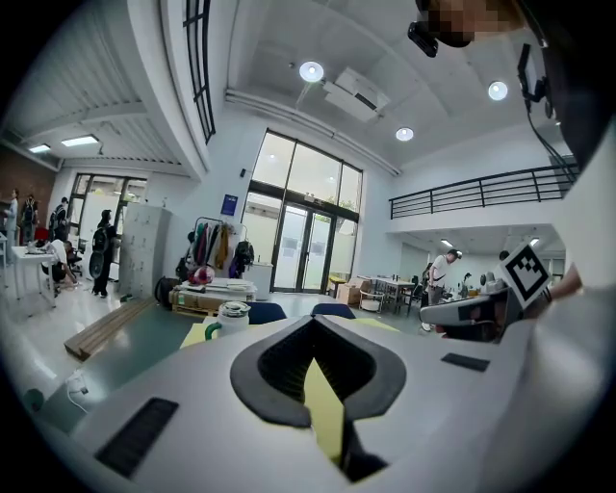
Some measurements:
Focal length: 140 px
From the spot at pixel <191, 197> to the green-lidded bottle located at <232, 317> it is eleven feet.
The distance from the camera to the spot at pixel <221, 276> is eight feet.
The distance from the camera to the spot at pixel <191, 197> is eight feet.
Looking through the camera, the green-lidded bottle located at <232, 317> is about one foot away.
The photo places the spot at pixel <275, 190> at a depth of twelve feet.
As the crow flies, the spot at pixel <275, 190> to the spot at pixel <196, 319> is ten feet.
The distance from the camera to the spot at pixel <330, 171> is fourteen feet.
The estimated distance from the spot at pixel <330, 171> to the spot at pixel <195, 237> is thirteen feet.
